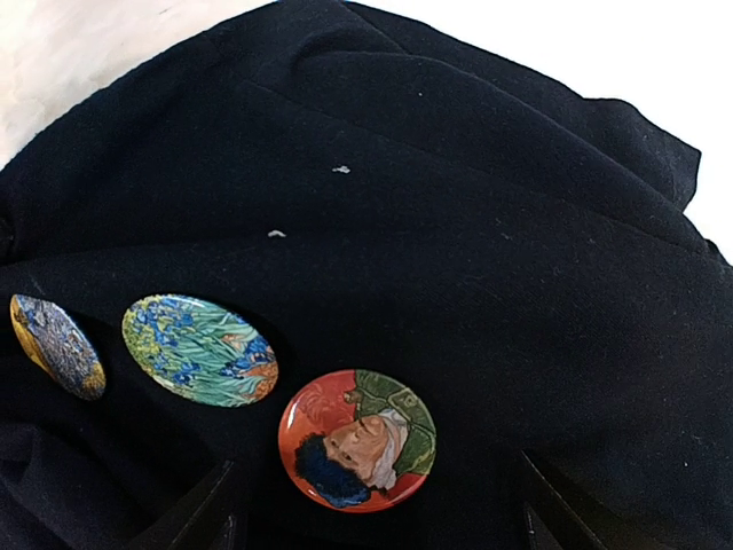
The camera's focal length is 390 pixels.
the blue-and-yellow brooch at (56,344) depth (millimetres) = 97
the oval green-and-blue flower brooch at (201,350) depth (millimetres) = 97
the round red-backed portrait brooch at (357,441) depth (millimetres) = 97
the spot at pixel (179,308) depth (millimetres) = 95
the spot at pixel (233,224) depth (millimetres) = 112
the spot at pixel (383,199) depth (millimetres) = 111
the spot at pixel (582,159) z distance from camera (millimetres) = 113
